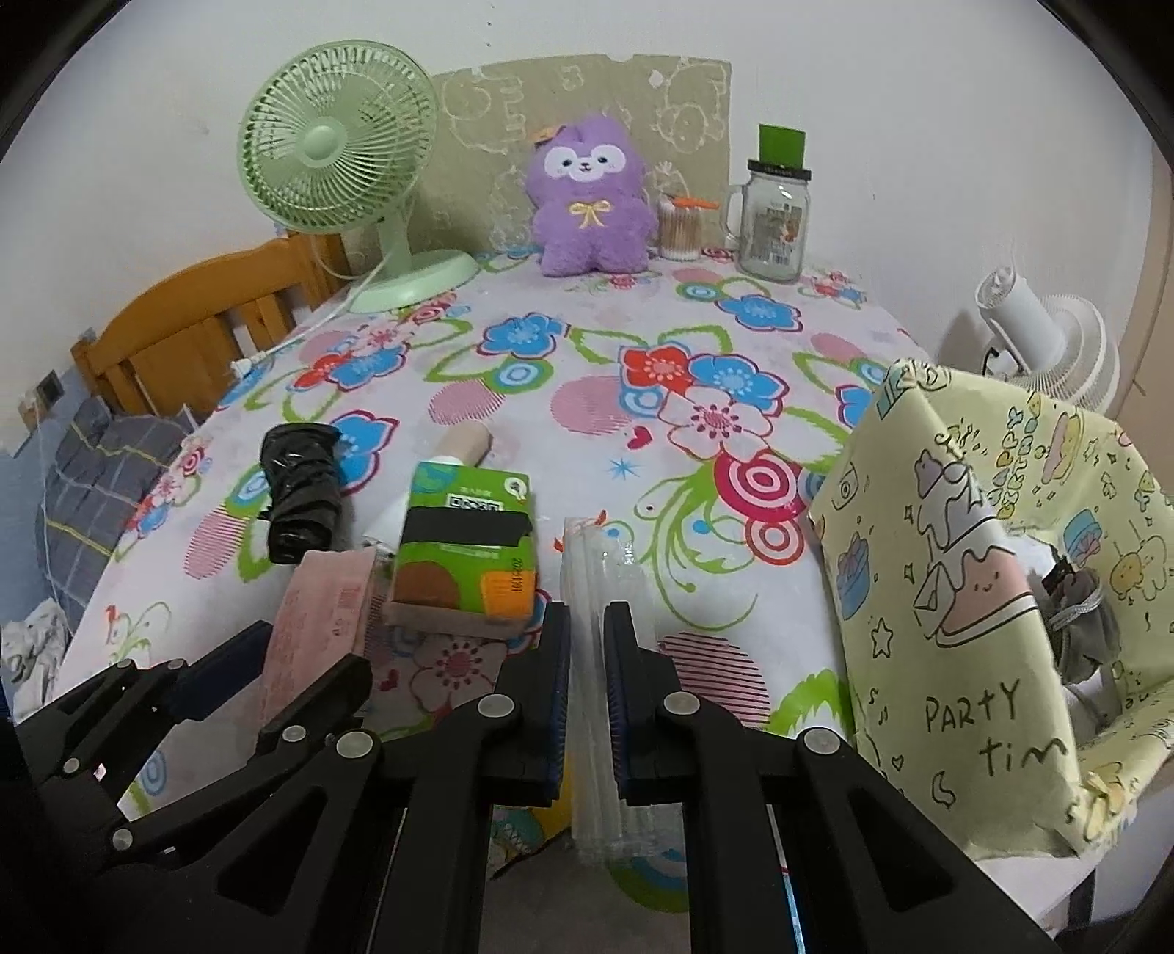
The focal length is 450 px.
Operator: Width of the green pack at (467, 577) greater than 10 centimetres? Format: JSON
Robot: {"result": false}
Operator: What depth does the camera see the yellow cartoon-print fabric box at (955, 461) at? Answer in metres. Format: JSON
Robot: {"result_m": 0.092}
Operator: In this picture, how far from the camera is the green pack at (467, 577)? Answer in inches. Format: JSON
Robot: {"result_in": 6.4}
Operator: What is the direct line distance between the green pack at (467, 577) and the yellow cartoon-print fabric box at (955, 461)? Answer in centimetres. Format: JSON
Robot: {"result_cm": 16.7}
